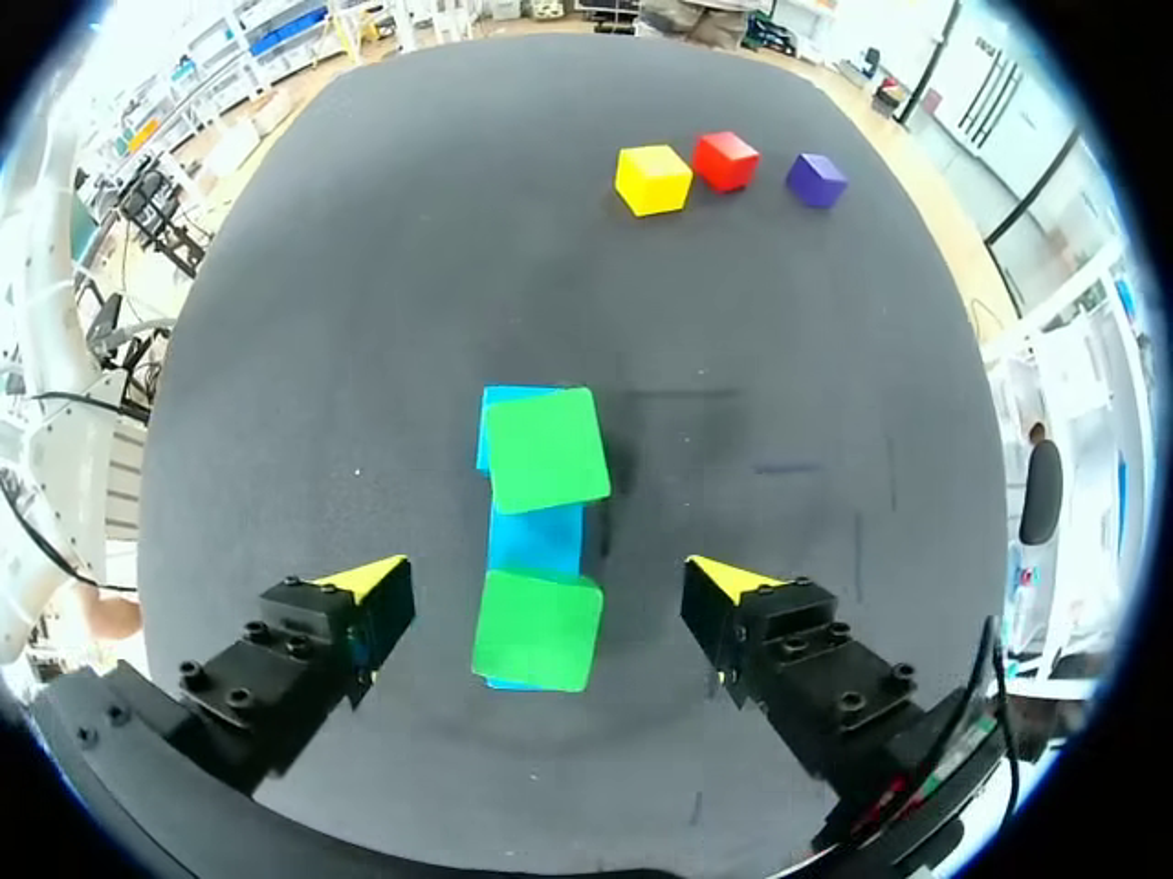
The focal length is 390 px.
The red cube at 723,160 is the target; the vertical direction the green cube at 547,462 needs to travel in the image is up.
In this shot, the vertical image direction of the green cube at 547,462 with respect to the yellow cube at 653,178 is down.
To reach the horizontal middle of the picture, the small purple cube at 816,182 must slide left.
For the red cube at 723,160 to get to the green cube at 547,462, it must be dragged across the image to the left.
